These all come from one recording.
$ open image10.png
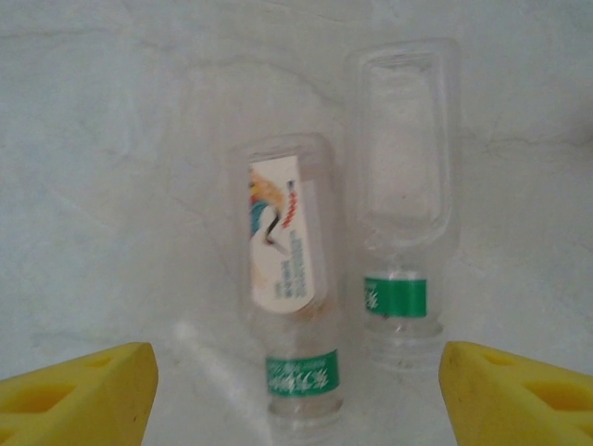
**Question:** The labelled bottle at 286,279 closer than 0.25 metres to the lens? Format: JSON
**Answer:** {"estimate": true}

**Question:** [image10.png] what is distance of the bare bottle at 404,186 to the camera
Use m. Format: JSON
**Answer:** {"estimate_m": 0.174}

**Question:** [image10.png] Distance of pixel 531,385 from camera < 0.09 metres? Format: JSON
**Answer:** {"estimate": true}

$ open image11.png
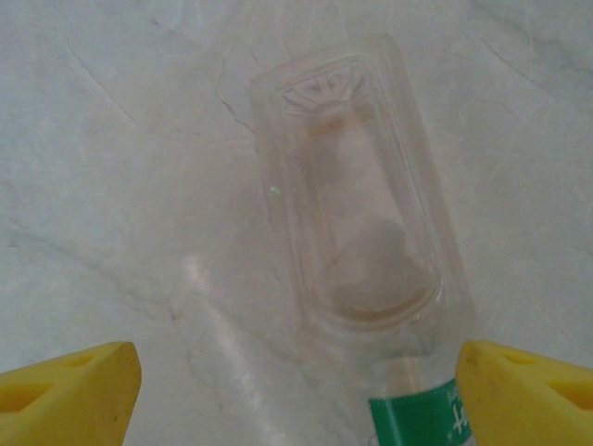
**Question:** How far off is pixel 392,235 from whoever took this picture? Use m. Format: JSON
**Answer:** {"estimate_m": 0.163}

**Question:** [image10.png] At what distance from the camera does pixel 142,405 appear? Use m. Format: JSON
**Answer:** {"estimate_m": 0.086}

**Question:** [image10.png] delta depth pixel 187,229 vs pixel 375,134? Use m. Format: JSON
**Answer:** {"estimate_m": 0.081}

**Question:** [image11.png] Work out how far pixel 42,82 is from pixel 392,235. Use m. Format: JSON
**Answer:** {"estimate_m": 0.231}

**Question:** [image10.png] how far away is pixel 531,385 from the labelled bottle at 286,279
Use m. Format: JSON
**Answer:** {"estimate_m": 0.121}

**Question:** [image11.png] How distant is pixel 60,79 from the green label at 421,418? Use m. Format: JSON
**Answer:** {"estimate_m": 0.259}

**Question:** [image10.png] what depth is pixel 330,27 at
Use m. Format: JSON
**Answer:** {"estimate_m": 0.252}

